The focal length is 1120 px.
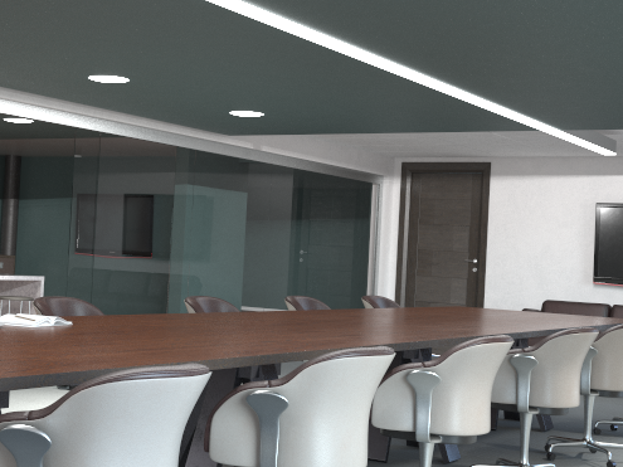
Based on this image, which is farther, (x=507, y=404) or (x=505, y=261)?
(x=505, y=261)

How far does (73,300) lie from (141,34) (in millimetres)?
1309

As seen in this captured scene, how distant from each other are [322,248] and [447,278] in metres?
1.69

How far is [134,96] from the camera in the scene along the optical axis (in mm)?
7450

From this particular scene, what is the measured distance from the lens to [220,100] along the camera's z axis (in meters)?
7.46

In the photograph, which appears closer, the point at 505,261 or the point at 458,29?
the point at 458,29

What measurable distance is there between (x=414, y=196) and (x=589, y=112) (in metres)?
5.42

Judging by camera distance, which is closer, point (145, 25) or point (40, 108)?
point (145, 25)

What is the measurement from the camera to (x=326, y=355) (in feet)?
10.2

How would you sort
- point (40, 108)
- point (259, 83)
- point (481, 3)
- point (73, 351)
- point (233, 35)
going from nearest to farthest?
point (73, 351) < point (481, 3) < point (233, 35) < point (259, 83) < point (40, 108)

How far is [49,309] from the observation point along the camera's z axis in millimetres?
4933

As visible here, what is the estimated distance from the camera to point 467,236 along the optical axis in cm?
1239

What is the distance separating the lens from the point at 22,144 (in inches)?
534

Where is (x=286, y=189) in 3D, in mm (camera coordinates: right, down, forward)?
(-248, -427, 10841)

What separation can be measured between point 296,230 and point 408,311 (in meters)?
4.08

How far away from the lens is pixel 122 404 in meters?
2.27

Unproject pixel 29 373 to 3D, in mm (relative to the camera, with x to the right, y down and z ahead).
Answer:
(-650, 323, 2531)

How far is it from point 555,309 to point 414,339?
6.81m

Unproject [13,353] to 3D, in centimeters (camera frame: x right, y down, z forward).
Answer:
(-81, 32, 297)

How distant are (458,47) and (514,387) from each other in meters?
1.59

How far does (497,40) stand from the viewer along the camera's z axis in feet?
16.8

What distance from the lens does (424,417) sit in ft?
13.3

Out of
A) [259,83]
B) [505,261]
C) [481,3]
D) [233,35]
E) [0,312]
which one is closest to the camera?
[481,3]
